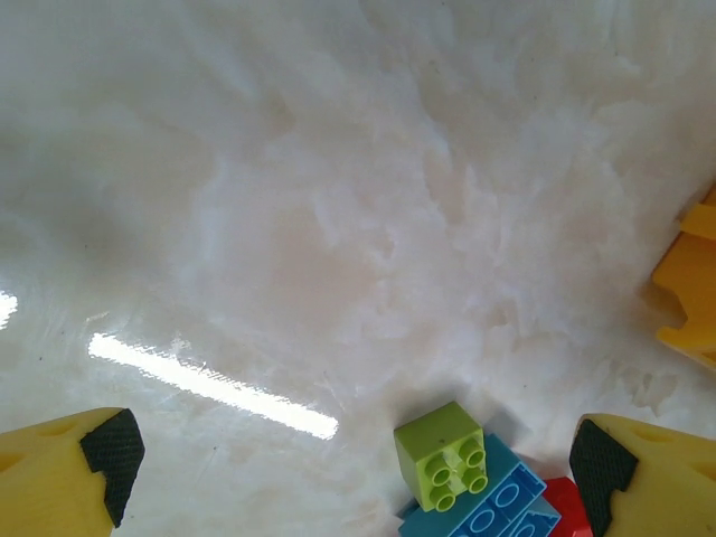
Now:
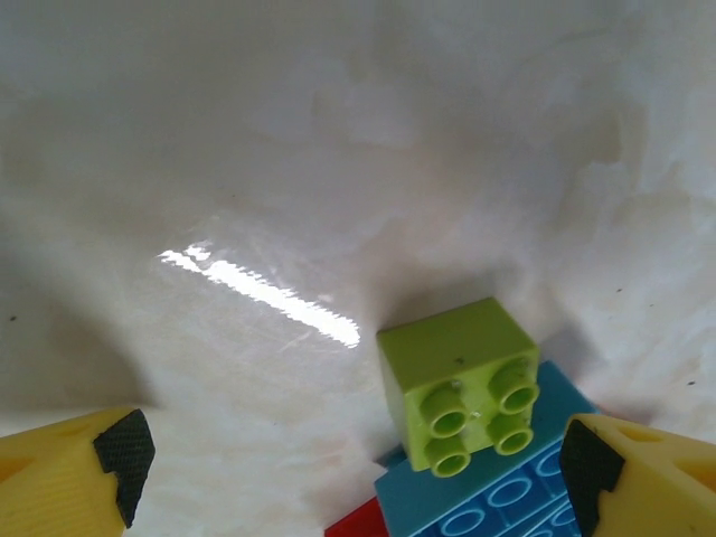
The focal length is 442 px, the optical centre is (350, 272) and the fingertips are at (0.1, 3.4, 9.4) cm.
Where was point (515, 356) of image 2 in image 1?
[471, 434]
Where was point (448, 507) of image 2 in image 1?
[446, 534]
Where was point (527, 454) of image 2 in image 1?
[487, 492]
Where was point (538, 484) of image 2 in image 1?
[498, 513]
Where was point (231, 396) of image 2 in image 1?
[314, 480]
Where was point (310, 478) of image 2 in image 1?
[358, 531]
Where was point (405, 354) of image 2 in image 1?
[412, 441]
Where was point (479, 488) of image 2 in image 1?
[463, 518]
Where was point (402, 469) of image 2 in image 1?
[414, 516]
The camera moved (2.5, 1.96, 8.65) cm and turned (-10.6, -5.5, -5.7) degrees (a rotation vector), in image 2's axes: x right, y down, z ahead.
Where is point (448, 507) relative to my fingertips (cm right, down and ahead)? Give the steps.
Same point in image 1: (446, 534)
Lens distortion: small
Without the rotation = (446, 534) rotated by (10.6, 5.5, 5.7) degrees = (460, 447)
Shift in y = 447 - 507 = -60 px
Pixels from centre = 447 - 272 = 175 px
Depth = (focal length × move down - pixels from centre × move ahead) / shift = (442 × 1.96 - 175 × 8.65) / (-60) = (866.32 - 1513.75) / (-60) = -647.43 / (-60) = 10.8 cm
Right of the camera = (x - centre x) × depth / focal length = (448 - 350) × 10.8 / 442 = 2.4 cm
Down from the camera = (y - centre y) × depth / focal length = (507 - 272) × 10.8 / 442 = 5.7 cm
Offset = (right, down, depth) - fingertips = (2.4, 5.7, 10.8) - (0.1, 3.4, 9.4) = (2.3, 2.3, 1.4) cm
Is that point where the fingertips would close? no
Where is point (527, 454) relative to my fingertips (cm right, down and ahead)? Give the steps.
Same point in image 1: (487, 492)
Lens distortion: small
Without the rotation = (487, 492) rotated by (10.6, 5.5, 5.7) degrees = (505, 416)
Shift in y = 416 - 454 = -38 px
Pixels from centre = 416 - 272 = 144 px
Depth = (focal length × move down - pixels from centre × move ahead) / shift = (442 × 1.96 - 144 × 8.65) / (-38) = (866.32 - 1245.6) / (-38) = -379.28 / (-38) = 10.0 cm
Right of the camera = (x - centre x) × depth / focal length = (527 - 350) × 10.0 / 442 = 4.0 cm
Down from the camera = (y - centre y) × depth / focal length = (454 - 272) × 10.0 / 442 = 4.1 cm
Offset = (right, down, depth) - fingertips = (4.0, 4.1, 10.0) - (0.1, 3.4, 9.4) = (3.9, 0.7, 0.6) cm
Is that point where the fingertips would close? maybe
